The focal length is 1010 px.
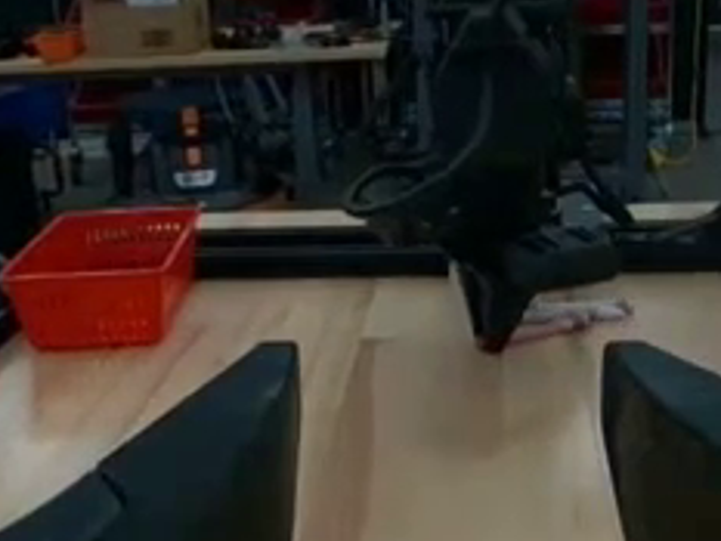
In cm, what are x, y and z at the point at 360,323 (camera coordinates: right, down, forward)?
(0.0, 3.6, 69.6)

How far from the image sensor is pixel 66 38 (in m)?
2.654

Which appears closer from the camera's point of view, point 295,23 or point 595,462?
point 595,462

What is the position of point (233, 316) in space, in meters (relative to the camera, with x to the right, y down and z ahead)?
(-0.090, 0.032, 0.717)

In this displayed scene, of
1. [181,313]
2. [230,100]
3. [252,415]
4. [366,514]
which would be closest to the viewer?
[252,415]

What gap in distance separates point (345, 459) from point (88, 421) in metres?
0.159

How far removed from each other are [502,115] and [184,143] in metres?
2.140

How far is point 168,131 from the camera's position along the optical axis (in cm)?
266.9

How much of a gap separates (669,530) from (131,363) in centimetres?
59.2

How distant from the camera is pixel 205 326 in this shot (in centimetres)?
70.8

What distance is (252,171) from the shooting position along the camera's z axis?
2.693 m

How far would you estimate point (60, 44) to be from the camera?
2649mm

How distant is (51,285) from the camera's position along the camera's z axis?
660 millimetres

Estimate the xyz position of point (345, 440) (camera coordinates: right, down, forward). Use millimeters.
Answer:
(-8, 90, 542)

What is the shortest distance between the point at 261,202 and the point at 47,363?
196.7cm

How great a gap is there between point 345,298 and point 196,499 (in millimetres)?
666

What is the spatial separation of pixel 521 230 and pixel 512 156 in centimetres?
6.8

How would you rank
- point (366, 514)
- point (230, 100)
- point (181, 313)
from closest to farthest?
point (366, 514), point (181, 313), point (230, 100)

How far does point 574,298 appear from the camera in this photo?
71.5 centimetres

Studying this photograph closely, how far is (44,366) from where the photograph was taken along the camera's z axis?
65.7 centimetres

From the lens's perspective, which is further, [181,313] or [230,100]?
[230,100]

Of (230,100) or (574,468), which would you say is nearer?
(574,468)

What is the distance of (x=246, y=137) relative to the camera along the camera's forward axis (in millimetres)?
2826
